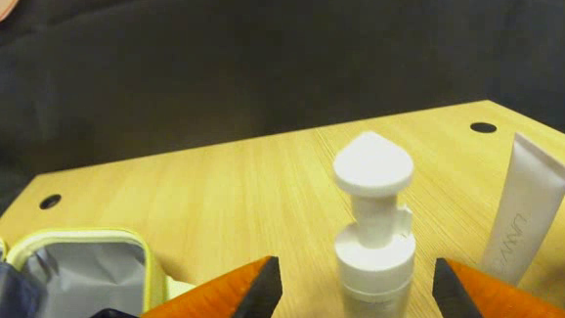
### I need to know: is the spot at (298,302) nearer the camera than the spot at (331,123) is?
yes

### Which is nearer to us in this shot, the spot at (510,241) or the spot at (113,244)?
the spot at (510,241)

### Give me the range from the camera to the spot at (183,253). Use mm. A rough figure will do.
356 mm

### Is the distance from the camera to the spot at (216,243) greater than the distance to the spot at (429,94)?
no

### Measure the straight-line distance from the spot at (429,94) to the spot at (510,241). Use mm. A rough figure will do.
541 mm

### Estimate the true distance between the spot at (183,253) and the spot at (216,243). Use mm. A rough figure will do.
46 mm

### Length of the straight line joining the spot at (113,244) and the spot at (298,302)? Use mm. A rough figure will do.
200 mm

